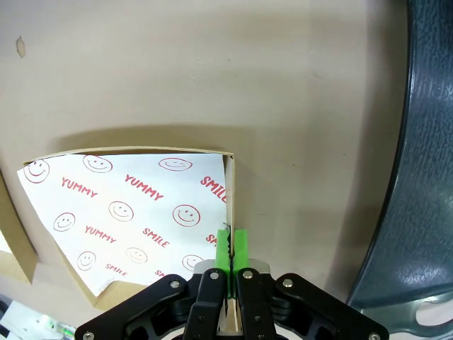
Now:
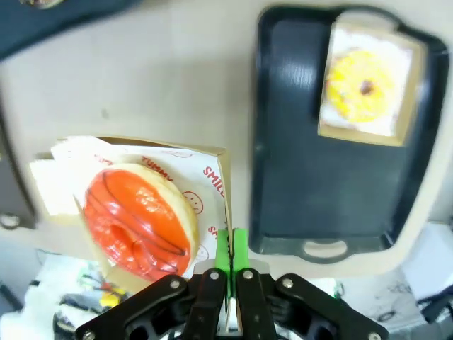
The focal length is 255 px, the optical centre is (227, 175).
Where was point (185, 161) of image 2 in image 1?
moved
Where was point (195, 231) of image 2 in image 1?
moved
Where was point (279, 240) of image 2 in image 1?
[381, 309]
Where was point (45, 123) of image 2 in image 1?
out of view
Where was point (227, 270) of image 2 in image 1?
on the gripper
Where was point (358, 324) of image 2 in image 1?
on the gripper
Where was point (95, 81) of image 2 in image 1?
out of view
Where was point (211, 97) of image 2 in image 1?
out of view
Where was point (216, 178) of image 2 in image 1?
moved
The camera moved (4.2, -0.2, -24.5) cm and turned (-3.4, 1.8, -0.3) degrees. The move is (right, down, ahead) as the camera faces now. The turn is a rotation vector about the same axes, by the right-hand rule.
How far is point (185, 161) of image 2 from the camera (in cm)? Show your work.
In image 1: it moved, so can't triangulate
Depth by eye ≈ 13.4 cm
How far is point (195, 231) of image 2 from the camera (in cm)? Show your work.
In image 1: it moved, so can't triangulate
Depth by eye ≈ 14.9 cm
